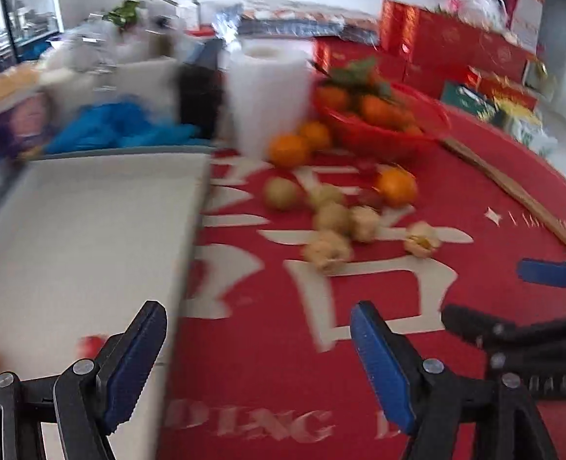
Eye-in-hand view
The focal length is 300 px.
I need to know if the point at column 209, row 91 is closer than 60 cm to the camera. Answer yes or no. yes
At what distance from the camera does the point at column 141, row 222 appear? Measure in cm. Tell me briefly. Close to 22.1 cm.
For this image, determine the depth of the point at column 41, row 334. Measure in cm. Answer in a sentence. The point at column 41, row 334 sits about 14.7 cm away.
